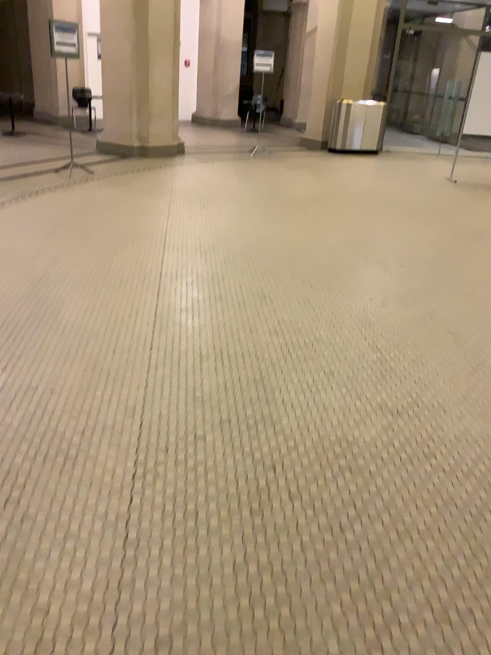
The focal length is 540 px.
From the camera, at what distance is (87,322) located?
3.34 metres

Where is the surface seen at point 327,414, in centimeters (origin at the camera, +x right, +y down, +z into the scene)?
(40, 45, 260)

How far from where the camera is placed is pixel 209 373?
2863 mm

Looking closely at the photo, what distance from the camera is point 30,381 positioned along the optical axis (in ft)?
8.84

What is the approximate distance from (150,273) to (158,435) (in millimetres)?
2056

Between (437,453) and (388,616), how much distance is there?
0.90 metres

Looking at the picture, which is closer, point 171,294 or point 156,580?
point 156,580

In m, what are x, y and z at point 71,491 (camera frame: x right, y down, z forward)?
(-0.64, 0.63, 2.01)

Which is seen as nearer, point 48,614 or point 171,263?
point 48,614

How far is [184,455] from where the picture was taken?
2242mm

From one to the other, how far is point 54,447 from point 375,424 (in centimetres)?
143

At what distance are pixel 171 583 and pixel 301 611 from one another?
1.33ft

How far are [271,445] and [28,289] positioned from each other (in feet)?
7.45

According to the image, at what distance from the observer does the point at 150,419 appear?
246 cm

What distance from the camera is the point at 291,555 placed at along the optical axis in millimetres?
1812

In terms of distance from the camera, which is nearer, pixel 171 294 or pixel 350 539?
pixel 350 539

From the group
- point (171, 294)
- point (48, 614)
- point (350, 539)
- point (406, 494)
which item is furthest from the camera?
point (171, 294)

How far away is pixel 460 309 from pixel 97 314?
2.56m

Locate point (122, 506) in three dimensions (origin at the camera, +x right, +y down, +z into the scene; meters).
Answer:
(-0.44, 0.67, 1.96)

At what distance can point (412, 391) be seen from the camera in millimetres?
2848

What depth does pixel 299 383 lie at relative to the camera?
284 cm

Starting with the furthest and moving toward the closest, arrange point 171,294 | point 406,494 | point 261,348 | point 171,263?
point 171,263 > point 171,294 > point 261,348 > point 406,494

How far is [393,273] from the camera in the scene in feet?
15.0
